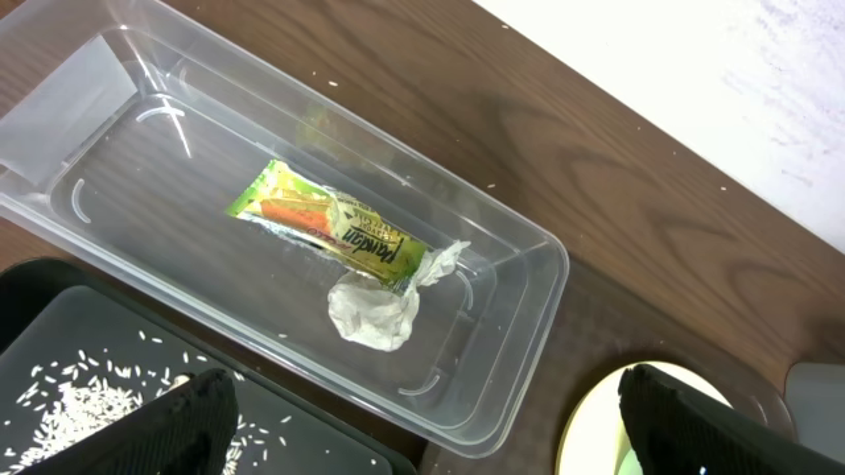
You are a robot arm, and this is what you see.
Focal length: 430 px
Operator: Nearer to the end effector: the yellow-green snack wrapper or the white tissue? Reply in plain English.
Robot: Closer one's the white tissue.
